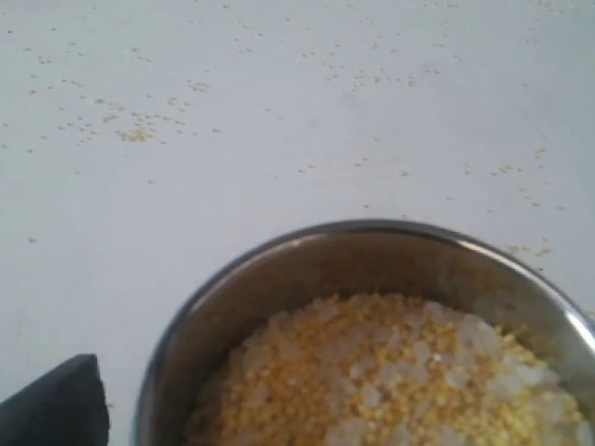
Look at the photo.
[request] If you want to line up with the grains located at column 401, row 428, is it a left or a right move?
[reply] Looks like right.
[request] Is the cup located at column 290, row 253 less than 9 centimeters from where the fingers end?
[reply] yes
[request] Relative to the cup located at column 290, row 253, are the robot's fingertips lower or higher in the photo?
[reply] The robot's fingertips are lower in the photo.
